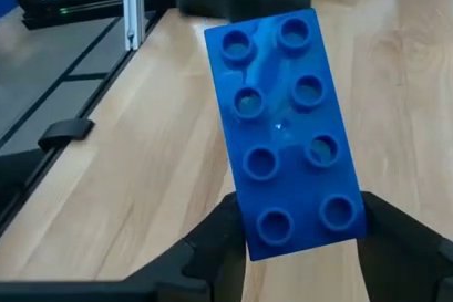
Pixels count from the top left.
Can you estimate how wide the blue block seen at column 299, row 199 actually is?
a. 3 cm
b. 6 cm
a

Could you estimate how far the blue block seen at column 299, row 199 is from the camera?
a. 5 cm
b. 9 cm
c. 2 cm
b

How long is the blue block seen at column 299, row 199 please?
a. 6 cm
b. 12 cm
a

